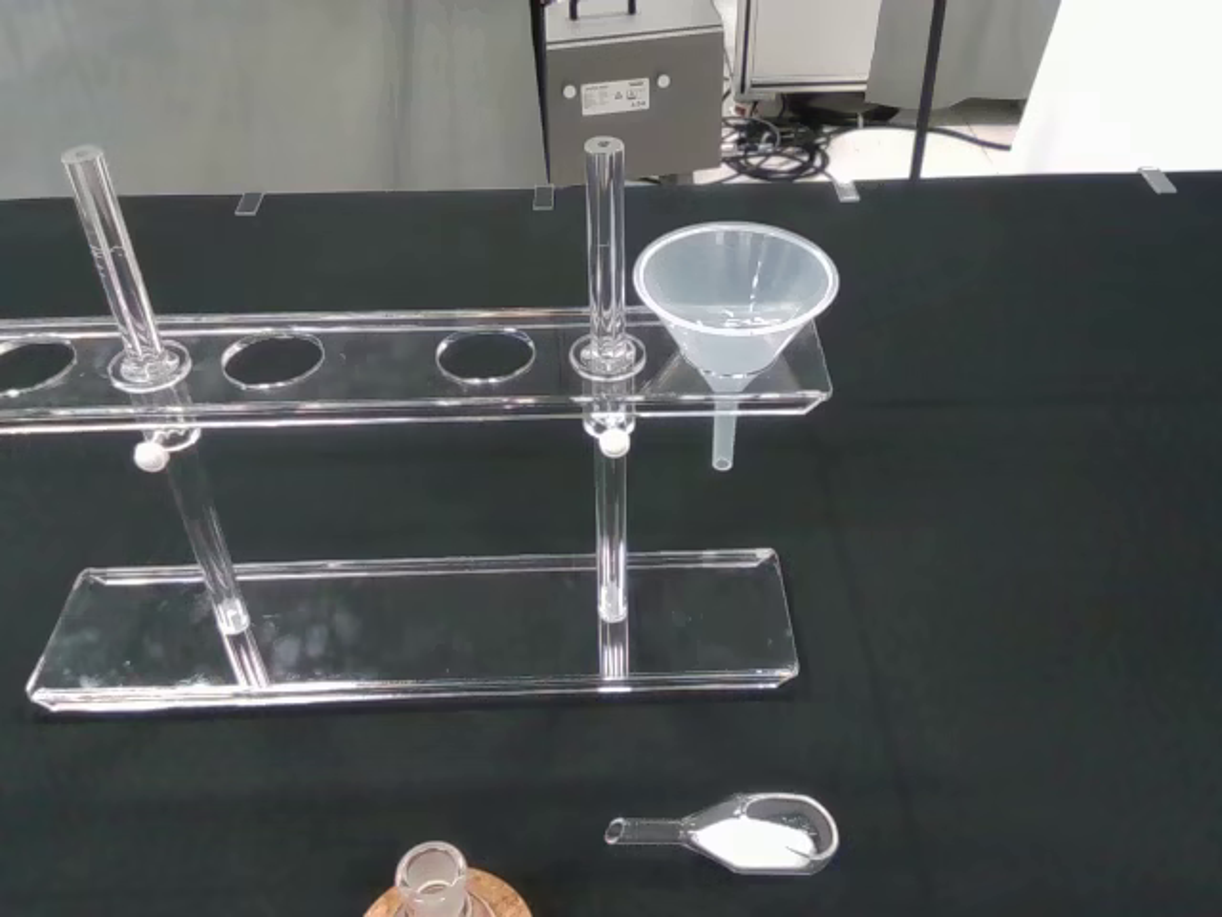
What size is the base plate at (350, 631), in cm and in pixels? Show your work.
Real size: about 40.7 cm
Edges: (50, 642), (787, 617)
Size in the image = sqrt((787 - 50)^2 + (642 - 617)^2) = 737 px
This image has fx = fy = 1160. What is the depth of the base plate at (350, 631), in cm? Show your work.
Depth = focal length * real size / size in the image = 1160 * 40.7 / 737 = 64.1 cm
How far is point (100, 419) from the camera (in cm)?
50.8
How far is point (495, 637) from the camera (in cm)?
64.7
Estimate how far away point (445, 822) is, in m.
0.56
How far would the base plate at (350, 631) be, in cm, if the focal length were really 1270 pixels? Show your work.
Depth = focal length * real size / size in the image = 1270 * 40.7 / 737 = 70.1 cm
